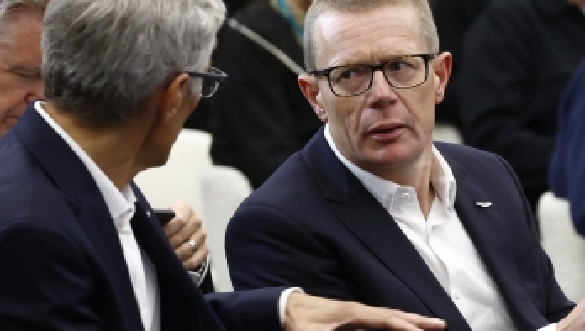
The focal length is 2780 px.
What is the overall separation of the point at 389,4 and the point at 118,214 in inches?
55.3

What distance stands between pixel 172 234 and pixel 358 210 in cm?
43

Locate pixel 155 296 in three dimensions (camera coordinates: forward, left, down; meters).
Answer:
(4.40, 0.22, 0.21)

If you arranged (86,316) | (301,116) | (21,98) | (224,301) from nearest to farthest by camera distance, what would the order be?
(86,316), (224,301), (21,98), (301,116)

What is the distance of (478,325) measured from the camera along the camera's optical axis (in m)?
5.29

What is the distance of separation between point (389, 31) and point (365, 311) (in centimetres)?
128

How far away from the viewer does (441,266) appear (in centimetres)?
533

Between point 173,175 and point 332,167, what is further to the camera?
point 173,175

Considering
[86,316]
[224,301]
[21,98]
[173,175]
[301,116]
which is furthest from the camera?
[301,116]

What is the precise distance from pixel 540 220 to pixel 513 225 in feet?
8.28

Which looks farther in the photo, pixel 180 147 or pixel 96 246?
pixel 180 147

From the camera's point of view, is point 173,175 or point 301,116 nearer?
point 173,175

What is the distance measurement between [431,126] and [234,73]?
3622 mm

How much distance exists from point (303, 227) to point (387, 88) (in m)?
0.41

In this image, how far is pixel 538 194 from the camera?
9.88 meters

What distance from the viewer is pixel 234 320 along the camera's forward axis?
452cm

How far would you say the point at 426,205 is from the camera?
18.1ft

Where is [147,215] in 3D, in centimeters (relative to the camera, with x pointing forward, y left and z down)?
(436, 23, 8)

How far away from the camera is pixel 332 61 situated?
17.9 ft

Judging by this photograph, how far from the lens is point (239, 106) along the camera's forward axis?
29.6 ft

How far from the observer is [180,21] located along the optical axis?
4.03 meters

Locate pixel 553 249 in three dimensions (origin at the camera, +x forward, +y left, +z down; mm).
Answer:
(7996, -754, 242)

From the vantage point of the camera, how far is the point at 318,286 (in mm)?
5095
